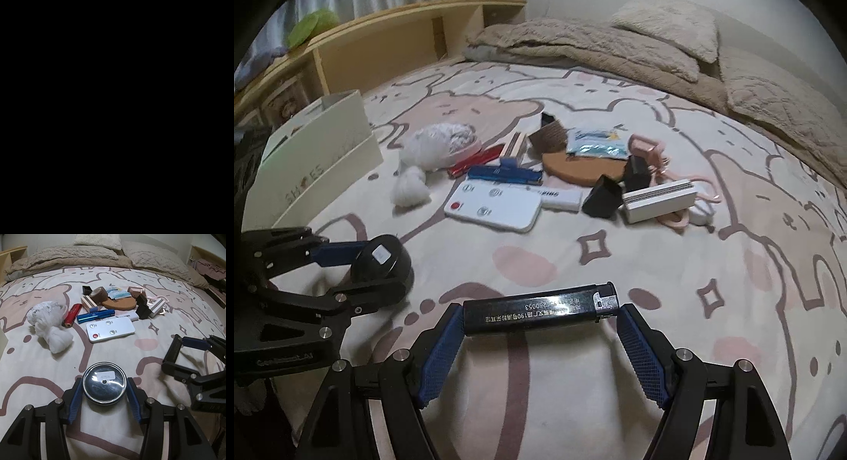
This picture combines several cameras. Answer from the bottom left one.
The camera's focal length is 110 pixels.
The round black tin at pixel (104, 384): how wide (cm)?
Around 4.6 centimeters.
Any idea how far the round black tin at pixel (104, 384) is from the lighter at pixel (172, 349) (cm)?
Around 11.3 centimeters.
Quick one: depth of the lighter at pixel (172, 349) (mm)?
Around 136 millimeters.
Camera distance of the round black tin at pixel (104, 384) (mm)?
Around 107 millimeters.
